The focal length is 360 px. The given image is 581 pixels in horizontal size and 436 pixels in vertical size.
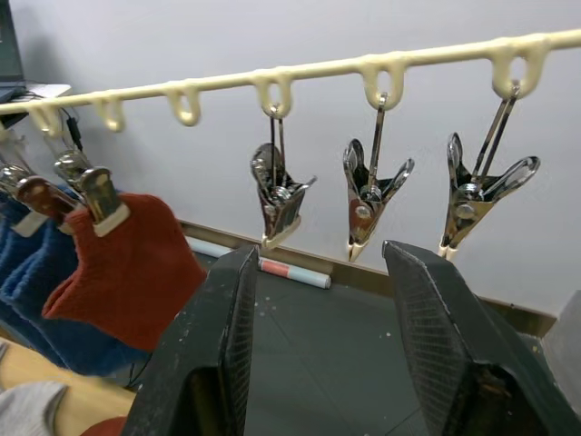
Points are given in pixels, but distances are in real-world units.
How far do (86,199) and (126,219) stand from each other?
0.110 ft

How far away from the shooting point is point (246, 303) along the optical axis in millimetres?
79

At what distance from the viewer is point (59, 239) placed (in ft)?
0.73

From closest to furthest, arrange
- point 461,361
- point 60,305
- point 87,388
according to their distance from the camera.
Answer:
point 461,361
point 60,305
point 87,388

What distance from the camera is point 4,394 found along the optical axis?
0.32m

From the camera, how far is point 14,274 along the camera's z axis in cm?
21.4

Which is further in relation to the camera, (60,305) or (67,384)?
(67,384)

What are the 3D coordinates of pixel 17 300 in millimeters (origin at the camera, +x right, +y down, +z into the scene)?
(-166, 51, 210)

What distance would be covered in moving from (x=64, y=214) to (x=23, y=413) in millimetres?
232

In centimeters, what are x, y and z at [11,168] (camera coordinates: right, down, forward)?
(-15.4, -2.5, 19.0)

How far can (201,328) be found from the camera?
0.07m

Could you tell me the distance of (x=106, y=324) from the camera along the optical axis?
23.7cm

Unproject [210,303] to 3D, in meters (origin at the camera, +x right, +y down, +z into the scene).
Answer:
(-0.017, 0.018, 0.072)

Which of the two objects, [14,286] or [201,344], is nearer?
[201,344]

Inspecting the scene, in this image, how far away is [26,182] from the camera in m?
0.18

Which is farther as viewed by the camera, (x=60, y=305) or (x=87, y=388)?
(x=87, y=388)

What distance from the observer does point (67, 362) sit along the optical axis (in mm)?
248

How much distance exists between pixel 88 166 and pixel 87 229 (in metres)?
0.04

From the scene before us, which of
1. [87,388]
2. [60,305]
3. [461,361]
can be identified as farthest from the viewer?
[87,388]

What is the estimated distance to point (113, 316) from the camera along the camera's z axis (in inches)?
9.44

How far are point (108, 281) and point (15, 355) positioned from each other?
0.22 meters

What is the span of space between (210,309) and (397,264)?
0.05 metres

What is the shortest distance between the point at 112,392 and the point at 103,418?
21 mm
